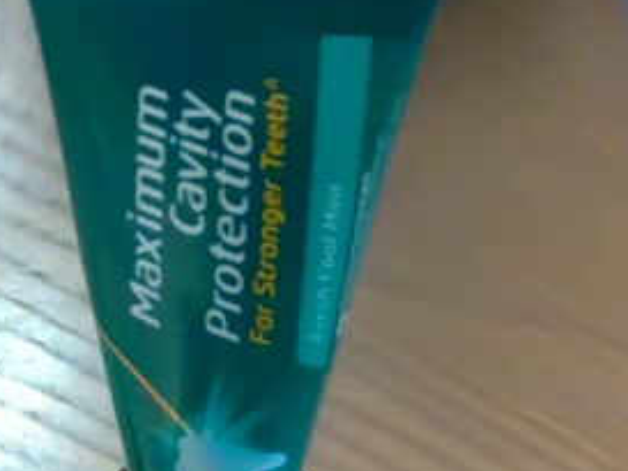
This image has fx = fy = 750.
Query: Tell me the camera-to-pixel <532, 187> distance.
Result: Somewhere near 0.150m.
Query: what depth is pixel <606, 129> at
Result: Around 0.149m.
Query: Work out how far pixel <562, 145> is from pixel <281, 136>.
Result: About 0.102m apart.
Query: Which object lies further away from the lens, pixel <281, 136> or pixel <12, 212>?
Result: Pixel <12, 212>.
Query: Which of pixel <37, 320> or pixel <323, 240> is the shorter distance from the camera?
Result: Pixel <323, 240>, by the look of it.
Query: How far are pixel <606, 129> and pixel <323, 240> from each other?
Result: Around 0.104m, point to point.
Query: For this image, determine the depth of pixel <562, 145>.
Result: I'd say 0.148m.
